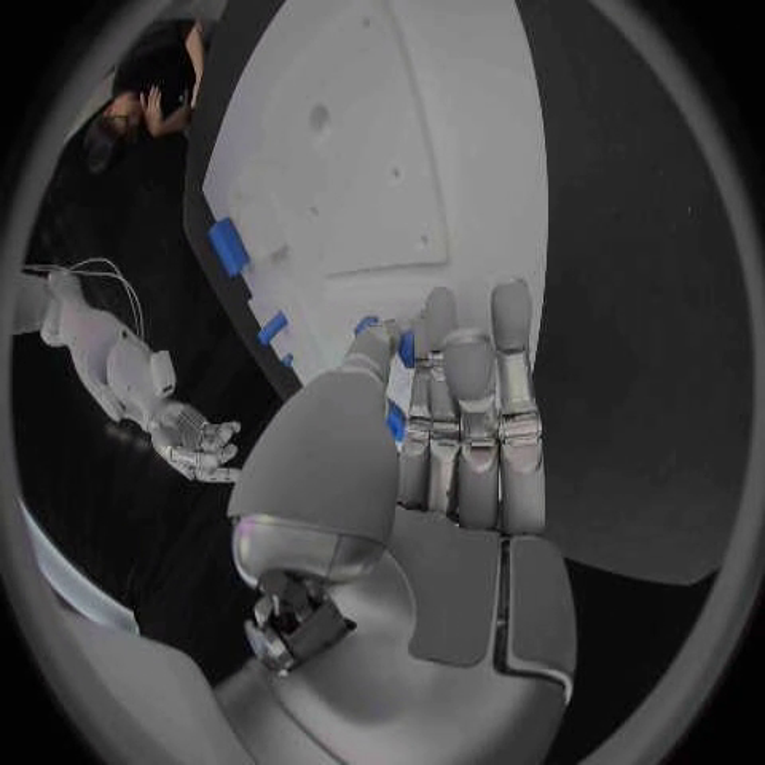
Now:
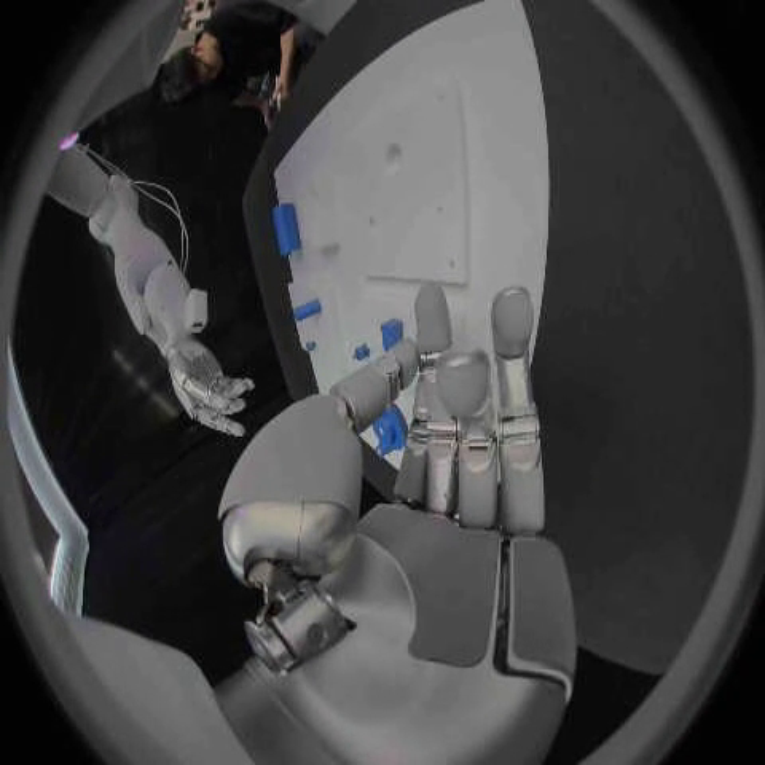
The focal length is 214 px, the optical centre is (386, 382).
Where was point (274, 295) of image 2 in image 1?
[240, 314]
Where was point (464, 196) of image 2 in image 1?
[427, 148]
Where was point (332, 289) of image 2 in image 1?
[293, 296]
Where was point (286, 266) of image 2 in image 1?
[240, 284]
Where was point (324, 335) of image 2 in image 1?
[298, 345]
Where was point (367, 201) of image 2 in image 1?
[305, 189]
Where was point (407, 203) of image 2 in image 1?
[352, 176]
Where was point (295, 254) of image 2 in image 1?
[246, 268]
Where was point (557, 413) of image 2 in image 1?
[572, 383]
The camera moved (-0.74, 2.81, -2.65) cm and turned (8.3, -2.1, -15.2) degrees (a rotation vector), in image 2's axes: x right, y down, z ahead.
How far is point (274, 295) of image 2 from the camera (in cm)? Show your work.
Same point in image 1: (240, 314)
Lens distortion: too large to triangulate
Depth by eye ≈ 50.8 cm
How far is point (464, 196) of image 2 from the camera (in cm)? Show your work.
Same point in image 1: (427, 148)
Lens distortion: too large to triangulate
Depth by eye ≈ 11.0 cm
